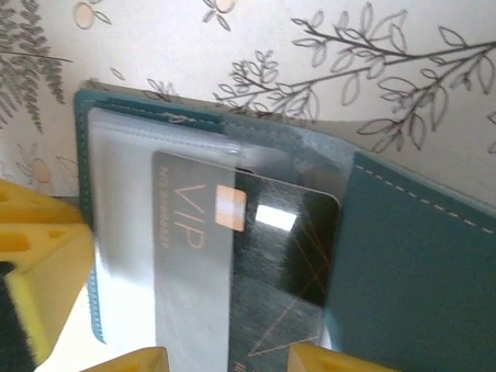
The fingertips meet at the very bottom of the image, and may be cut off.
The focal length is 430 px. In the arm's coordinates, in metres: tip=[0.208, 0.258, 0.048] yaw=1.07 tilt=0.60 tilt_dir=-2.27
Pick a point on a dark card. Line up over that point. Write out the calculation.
Dark card: at (244, 239)
Going straight down, the gripper lands at: (275, 316)
Error right in the image ≈ -0.011 m
Error up in the image ≈ 0.019 m
Image right, in the arm's axes = (cos(yaw), sin(yaw)) = (cos(1.07), sin(1.07)) = (0.480, 0.877)
Image up, in the arm's axes = (-sin(yaw), cos(yaw)) = (-0.877, 0.480)
Move = error right × image right + error up × image up = -0.011 × (0.480, 0.877) + 0.019 × (-0.877, 0.480) = (-0.022, -0.001) m
Target = tip + move = (0.208, 0.258) + (-0.022, -0.001) = (0.186, 0.257) m
Distance to move = √((-0.022)² + (-0.001)²) = 0.022 m
Lined up before the move (within 0.02 m)? 0.022 ≥ 0.02, so no
